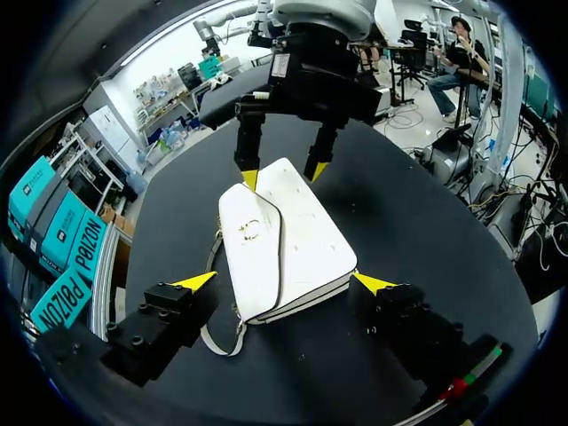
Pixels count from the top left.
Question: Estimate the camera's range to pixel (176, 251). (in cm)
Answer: Roughly 33.9 centimetres

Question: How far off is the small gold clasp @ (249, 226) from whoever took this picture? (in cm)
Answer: Roughly 23.8 centimetres

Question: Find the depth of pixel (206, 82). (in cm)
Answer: Roughly 306.6 centimetres

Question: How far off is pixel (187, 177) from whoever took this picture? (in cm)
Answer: Roughly 50.7 centimetres

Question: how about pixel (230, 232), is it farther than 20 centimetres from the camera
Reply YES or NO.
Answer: YES

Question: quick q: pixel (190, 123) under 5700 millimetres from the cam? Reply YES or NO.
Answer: YES

